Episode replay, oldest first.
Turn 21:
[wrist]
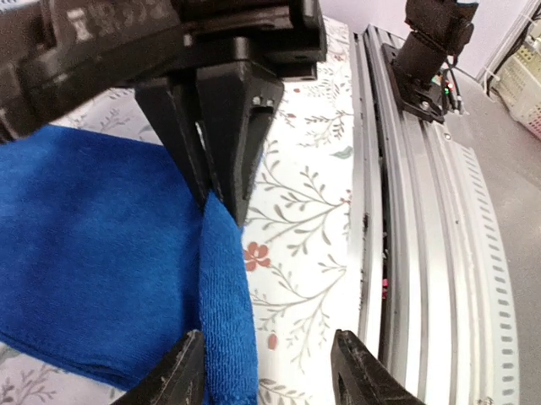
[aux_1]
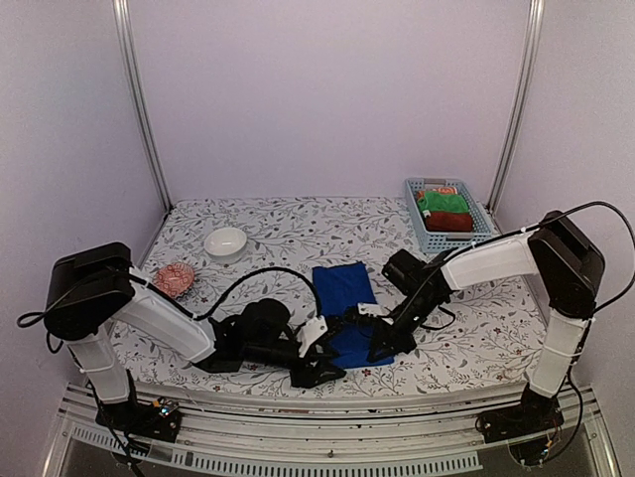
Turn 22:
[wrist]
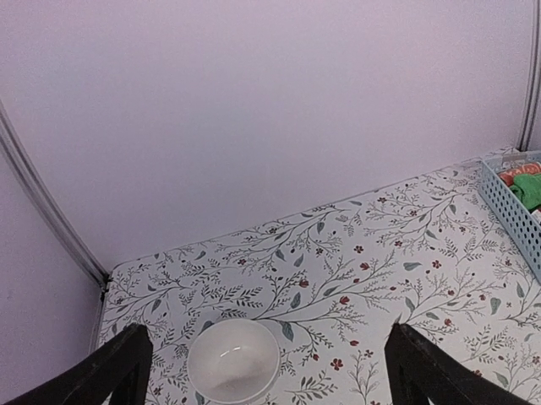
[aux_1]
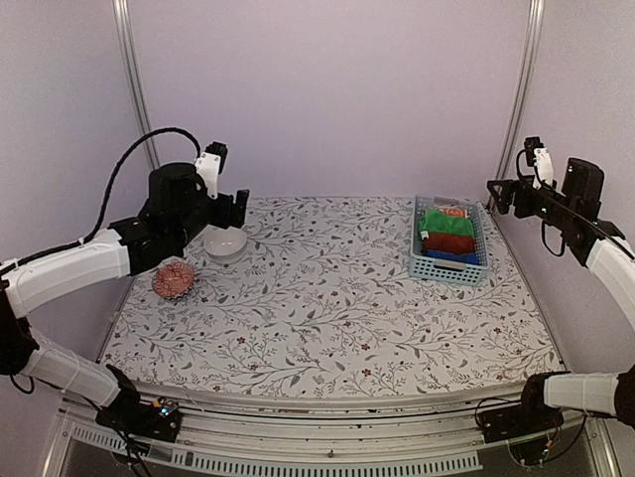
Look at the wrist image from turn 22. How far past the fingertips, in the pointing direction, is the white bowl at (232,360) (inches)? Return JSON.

{"result_in": 6.2}

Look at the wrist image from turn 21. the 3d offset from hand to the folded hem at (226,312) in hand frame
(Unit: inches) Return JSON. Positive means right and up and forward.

{"right_in": -0.6, "up_in": 0.1, "forward_in": 0.5}

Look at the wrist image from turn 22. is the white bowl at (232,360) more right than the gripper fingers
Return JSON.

{"result": false}

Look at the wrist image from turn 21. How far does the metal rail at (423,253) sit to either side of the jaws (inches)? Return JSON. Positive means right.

{"right_in": 4.5}

